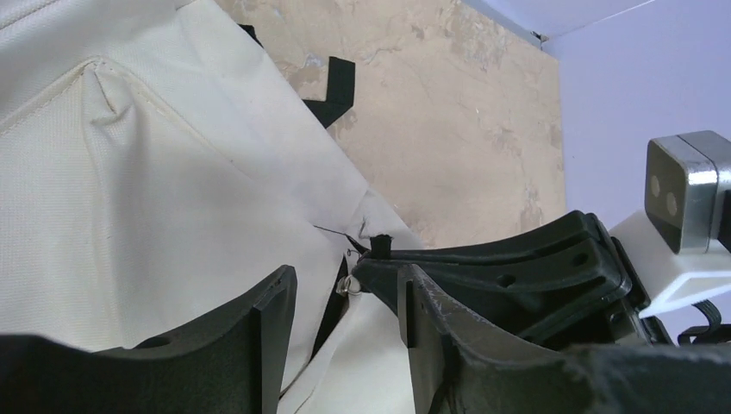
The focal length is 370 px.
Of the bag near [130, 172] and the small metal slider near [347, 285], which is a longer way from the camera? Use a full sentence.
Seen from the camera, of the bag near [130, 172] and the small metal slider near [347, 285] the further one is the small metal slider.

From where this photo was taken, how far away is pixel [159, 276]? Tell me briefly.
From the lens, pixel [159, 276] is about 168 mm away.

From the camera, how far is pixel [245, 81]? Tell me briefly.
In camera coordinates, pixel [245, 81] has a depth of 217 mm.

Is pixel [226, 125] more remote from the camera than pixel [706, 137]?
Yes

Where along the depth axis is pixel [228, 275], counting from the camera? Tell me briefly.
In camera coordinates, pixel [228, 275] has a depth of 188 mm.

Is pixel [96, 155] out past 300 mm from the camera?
No

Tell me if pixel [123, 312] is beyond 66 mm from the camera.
Yes

